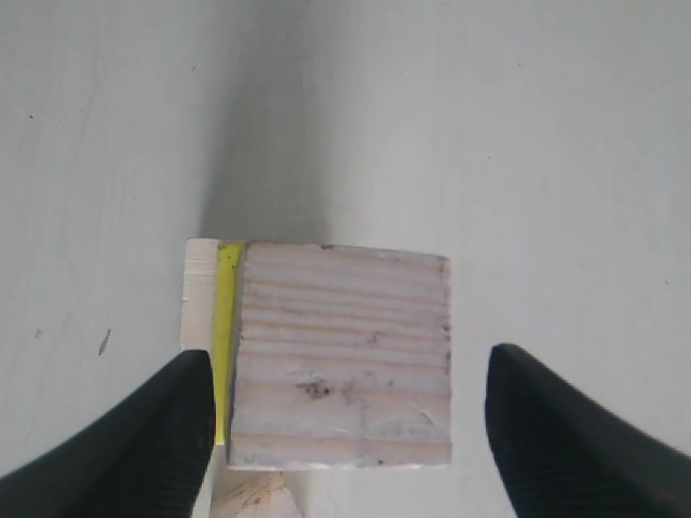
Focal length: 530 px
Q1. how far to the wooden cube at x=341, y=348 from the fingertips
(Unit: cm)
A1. Measured from the fingertips, the wooden cube at x=341, y=348 is 0.9 centimeters away.

